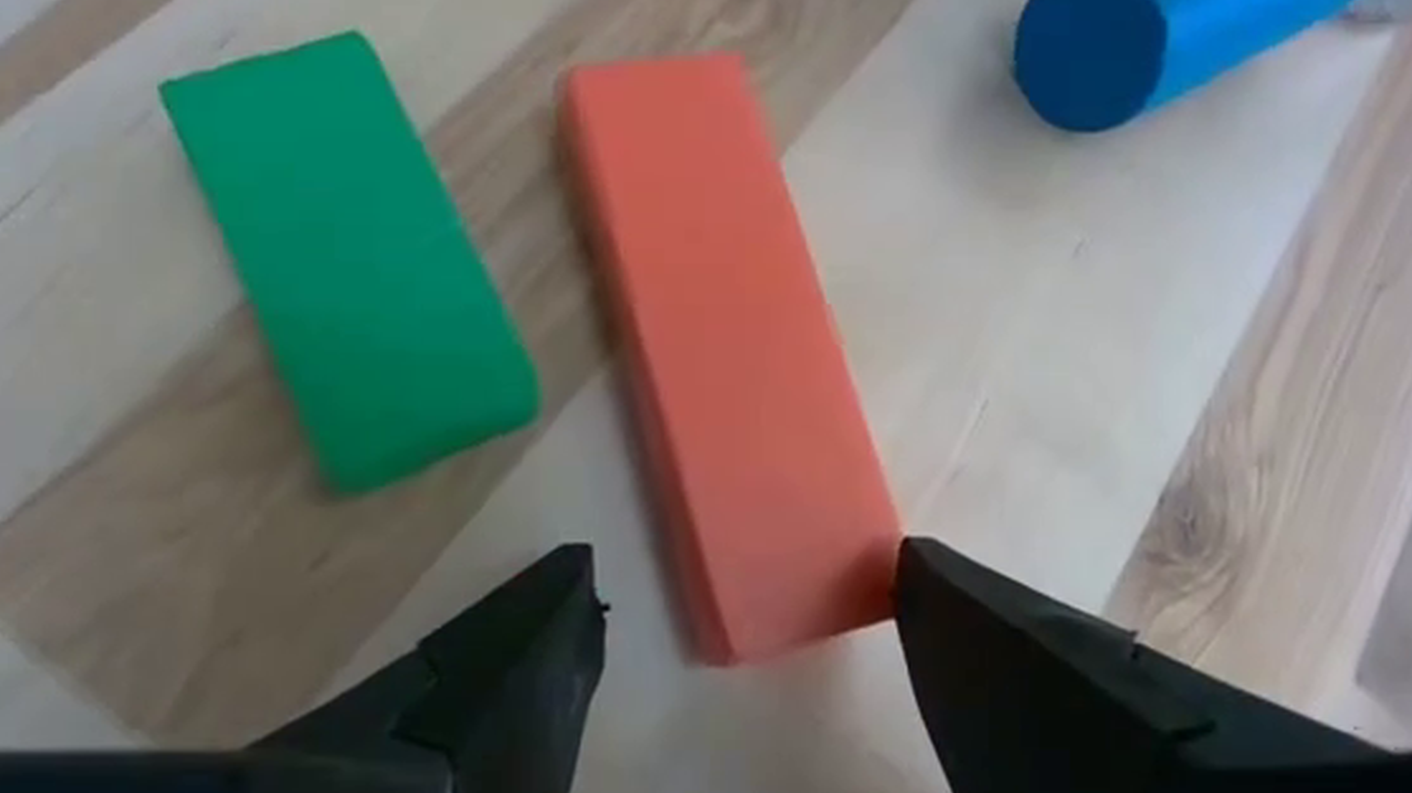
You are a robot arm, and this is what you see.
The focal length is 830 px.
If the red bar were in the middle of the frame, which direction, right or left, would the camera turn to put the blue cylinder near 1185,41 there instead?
right
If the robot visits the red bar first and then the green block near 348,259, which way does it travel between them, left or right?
left
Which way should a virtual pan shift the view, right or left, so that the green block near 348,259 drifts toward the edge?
right
